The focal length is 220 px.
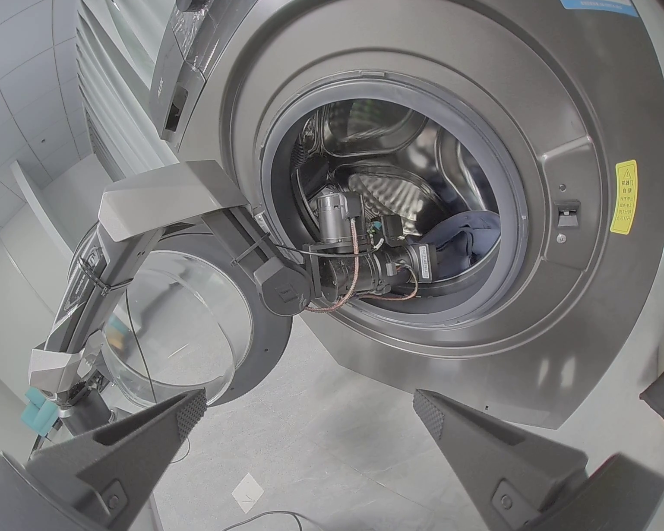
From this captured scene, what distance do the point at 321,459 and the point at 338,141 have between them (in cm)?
79.7

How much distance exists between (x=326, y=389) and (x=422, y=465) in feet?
1.17

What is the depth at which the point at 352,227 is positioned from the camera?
251mm

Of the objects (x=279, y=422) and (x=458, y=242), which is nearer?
(x=458, y=242)

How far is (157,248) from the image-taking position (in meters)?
0.30

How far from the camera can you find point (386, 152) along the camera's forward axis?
0.46 m

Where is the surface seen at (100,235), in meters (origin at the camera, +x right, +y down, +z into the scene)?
(-0.226, -0.034, 0.151)

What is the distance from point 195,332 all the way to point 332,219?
12.92 inches

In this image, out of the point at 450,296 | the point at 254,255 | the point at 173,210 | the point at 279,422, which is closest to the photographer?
the point at 173,210

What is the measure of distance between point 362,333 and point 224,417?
2.306ft

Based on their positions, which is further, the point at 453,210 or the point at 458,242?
the point at 453,210

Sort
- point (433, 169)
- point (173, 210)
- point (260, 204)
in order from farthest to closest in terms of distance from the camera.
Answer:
point (433, 169), point (260, 204), point (173, 210)

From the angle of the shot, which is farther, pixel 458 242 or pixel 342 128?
pixel 342 128

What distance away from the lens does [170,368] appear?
362 millimetres

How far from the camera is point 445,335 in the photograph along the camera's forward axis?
0.972 ft

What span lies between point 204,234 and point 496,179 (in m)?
0.37

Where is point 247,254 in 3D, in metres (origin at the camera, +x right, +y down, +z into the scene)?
(-0.086, -0.012, 0.219)

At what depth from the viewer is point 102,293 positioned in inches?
6.53

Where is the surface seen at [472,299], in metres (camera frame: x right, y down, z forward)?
(0.161, 0.037, 0.235)

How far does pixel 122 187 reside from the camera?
5.94 inches

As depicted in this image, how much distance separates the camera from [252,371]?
1.405 feet

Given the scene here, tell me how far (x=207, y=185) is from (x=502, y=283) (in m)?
0.30

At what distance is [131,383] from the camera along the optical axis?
304 mm
